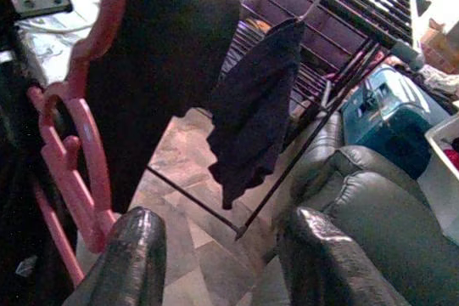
The real-world length of the dark garment at 250,101 comes to approximately 296 millimetres.
